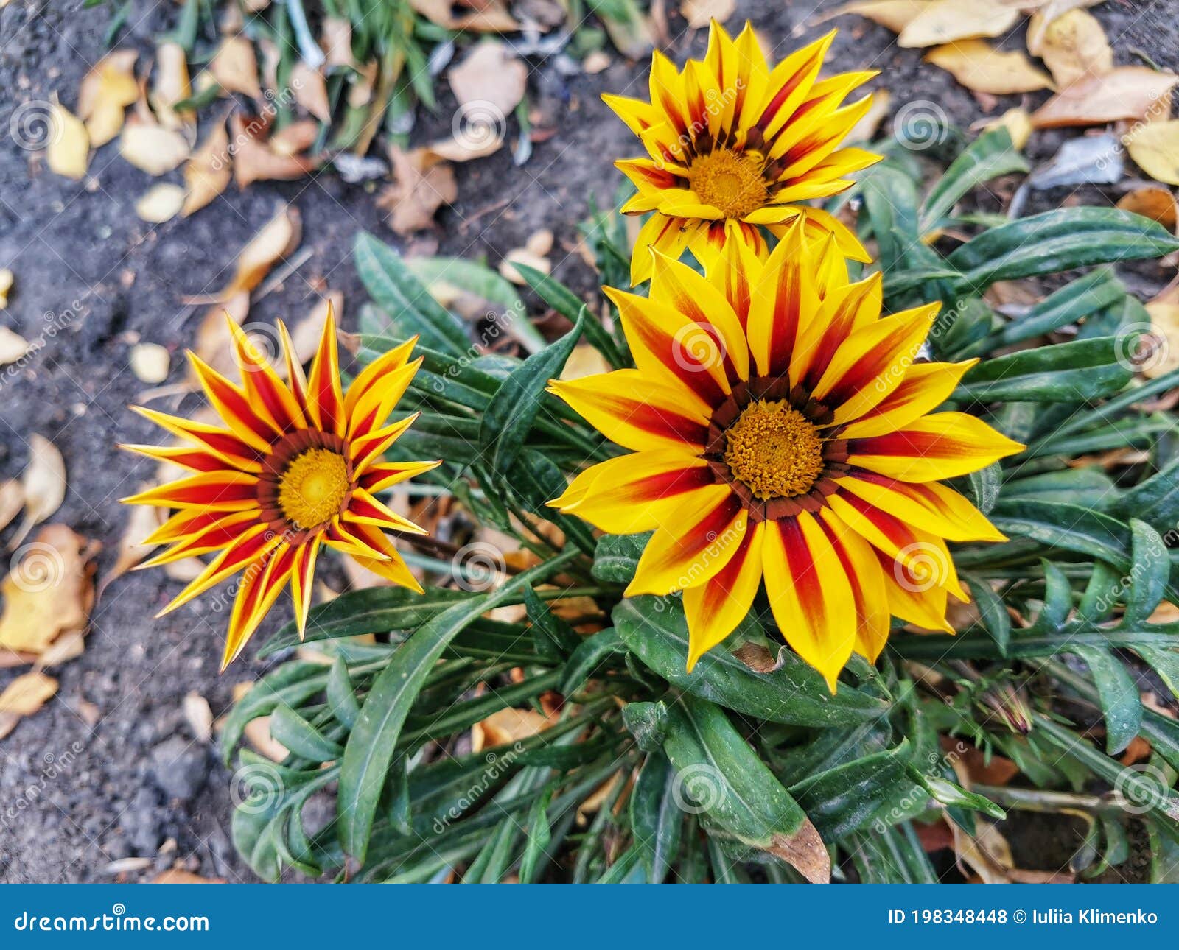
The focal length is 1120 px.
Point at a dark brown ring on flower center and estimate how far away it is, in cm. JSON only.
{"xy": [811, 416], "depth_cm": 19.7}
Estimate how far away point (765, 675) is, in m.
0.201
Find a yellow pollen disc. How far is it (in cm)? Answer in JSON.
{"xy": [774, 451], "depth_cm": 19.5}
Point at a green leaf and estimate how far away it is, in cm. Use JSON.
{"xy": [398, 704], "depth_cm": 21.1}
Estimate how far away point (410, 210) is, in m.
0.342
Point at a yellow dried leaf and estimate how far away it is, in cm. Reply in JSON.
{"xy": [988, 68], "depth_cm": 31.7}
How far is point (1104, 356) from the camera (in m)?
0.223
